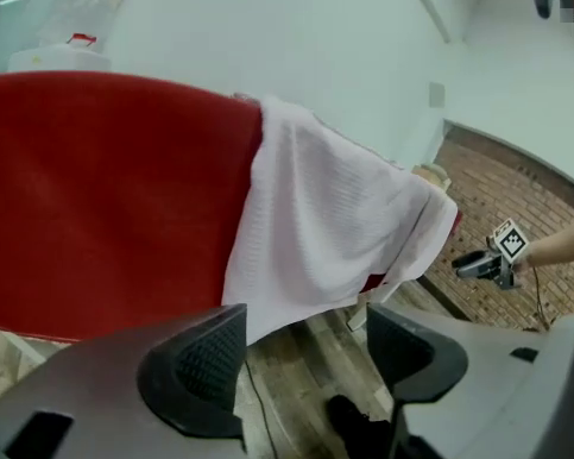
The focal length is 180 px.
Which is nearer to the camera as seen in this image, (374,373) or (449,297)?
(374,373)

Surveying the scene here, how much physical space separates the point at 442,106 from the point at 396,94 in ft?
1.768

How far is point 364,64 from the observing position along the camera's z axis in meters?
0.739

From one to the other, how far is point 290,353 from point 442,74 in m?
2.175

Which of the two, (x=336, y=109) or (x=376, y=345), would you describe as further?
(x=336, y=109)

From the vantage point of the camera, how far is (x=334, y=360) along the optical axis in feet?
2.283

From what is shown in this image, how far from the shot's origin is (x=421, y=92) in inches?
38.32

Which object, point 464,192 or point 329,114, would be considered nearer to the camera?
point 329,114

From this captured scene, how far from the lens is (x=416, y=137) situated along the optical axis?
1.211 meters

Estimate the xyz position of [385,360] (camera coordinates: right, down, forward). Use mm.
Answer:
(43, 61, 65)

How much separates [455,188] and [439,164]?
10.85 inches

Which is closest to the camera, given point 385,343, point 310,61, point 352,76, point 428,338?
point 428,338

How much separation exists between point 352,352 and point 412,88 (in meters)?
1.803

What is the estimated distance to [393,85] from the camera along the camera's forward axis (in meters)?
0.873

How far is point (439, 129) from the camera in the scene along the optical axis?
108.6 cm

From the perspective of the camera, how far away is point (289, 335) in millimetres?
751

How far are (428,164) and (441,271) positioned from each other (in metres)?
1.088

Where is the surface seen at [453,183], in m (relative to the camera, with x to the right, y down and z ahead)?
(1.412, -0.381, 1.128)

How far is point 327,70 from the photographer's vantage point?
71.7 cm

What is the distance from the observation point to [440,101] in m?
0.962

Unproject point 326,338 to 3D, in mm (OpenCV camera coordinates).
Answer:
(179, 531, 788)

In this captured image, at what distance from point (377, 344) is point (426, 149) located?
5.663 ft

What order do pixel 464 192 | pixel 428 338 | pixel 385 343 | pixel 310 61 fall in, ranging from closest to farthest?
pixel 428 338
pixel 385 343
pixel 310 61
pixel 464 192
